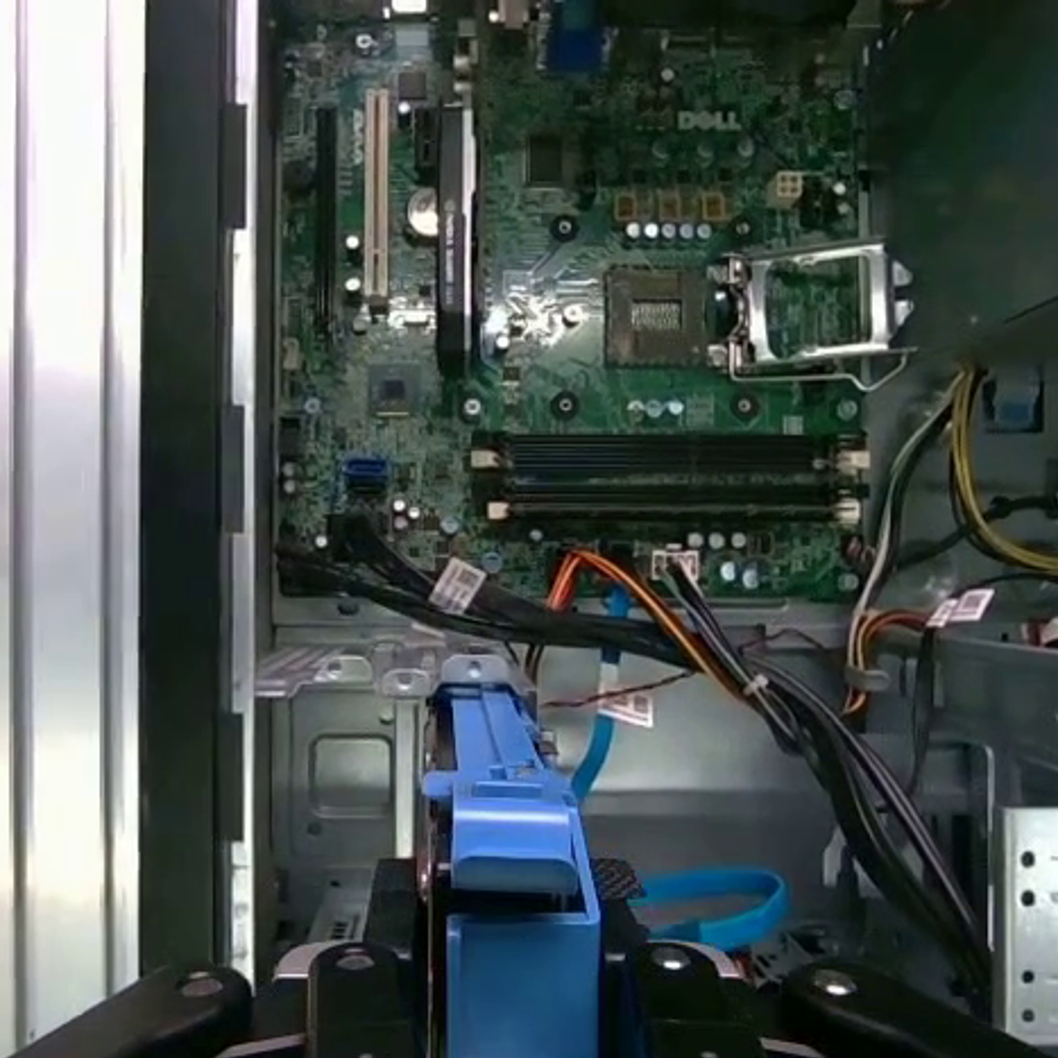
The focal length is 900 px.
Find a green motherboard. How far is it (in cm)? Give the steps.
Position in the image: (662, 159)
Opposite edges: (562, 550), (577, 70)
Span in the image = √((577 - 562)² + (550 - 70)²) = 480 px
True span ≈ 20.5 cm
Depth = focal length × true span / span in the image = 900 × 20.5 / 480 = 38.4 cm
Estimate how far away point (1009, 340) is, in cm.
31.7
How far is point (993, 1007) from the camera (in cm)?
23.2
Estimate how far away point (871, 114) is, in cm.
37.8
